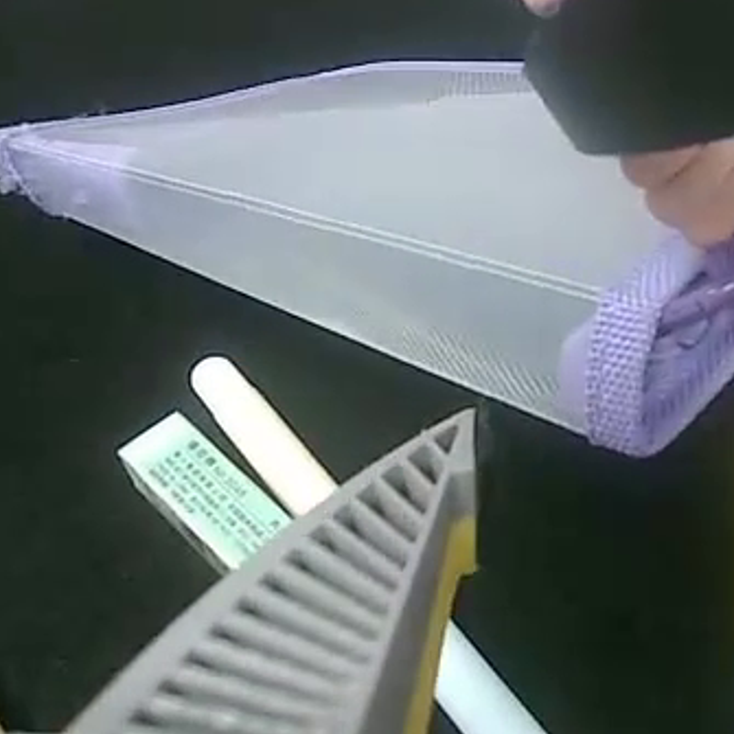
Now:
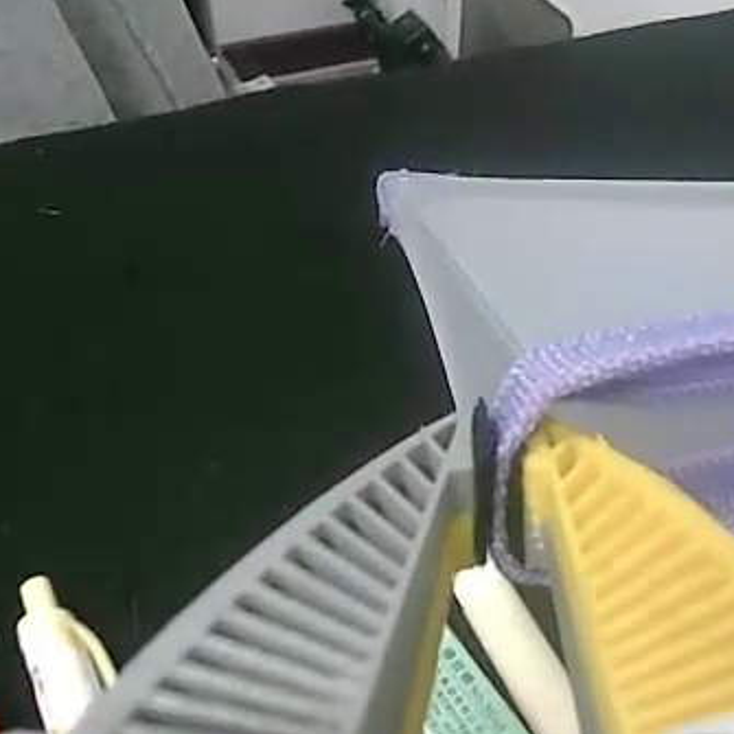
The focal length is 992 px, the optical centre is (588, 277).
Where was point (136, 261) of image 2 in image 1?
out of view
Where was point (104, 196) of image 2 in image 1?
out of view
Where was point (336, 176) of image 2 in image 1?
[80, 66]
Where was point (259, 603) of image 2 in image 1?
on the gripper
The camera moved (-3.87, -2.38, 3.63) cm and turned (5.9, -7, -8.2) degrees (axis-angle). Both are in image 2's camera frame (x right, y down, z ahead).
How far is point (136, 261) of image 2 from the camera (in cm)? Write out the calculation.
In image 1: out of view, so can't triangulate
Depth ~ 30.9 cm
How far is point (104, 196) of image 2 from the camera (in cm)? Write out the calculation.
In image 1: out of view, so can't triangulate
Depth ~ 33.2 cm
